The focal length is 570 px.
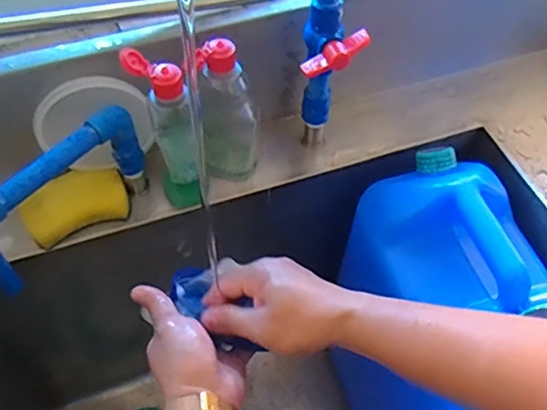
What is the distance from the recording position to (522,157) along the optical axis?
0.648 metres

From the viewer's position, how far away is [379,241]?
59.1 centimetres

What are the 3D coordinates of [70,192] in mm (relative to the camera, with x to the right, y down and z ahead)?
(-203, -13, 566)

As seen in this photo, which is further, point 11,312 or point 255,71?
point 11,312

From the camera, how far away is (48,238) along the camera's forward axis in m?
0.546

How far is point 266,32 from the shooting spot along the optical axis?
0.554 m

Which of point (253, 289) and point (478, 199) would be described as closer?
point (253, 289)

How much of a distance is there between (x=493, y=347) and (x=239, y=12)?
36.6cm

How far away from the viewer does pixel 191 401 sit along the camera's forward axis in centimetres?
40.6

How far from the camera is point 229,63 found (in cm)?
51.3

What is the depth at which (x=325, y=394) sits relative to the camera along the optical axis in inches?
33.33

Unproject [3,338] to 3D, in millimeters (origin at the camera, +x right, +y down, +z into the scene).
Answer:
(-373, 184, 781)

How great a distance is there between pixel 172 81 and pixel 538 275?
0.415 metres

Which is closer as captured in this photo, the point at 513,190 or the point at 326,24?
the point at 326,24

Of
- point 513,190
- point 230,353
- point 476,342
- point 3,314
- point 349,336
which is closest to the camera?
point 476,342

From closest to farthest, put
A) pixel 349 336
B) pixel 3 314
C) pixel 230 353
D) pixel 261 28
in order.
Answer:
pixel 349 336 < pixel 230 353 < pixel 261 28 < pixel 3 314

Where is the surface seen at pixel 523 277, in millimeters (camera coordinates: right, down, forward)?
(222, 64, 510)

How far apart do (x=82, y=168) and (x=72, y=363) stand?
43.3 cm

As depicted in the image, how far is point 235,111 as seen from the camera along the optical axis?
56.0 centimetres

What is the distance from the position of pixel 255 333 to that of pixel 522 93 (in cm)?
47.6

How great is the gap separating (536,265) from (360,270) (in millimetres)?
182

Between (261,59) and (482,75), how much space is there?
0.310m

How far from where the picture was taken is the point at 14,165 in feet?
1.912
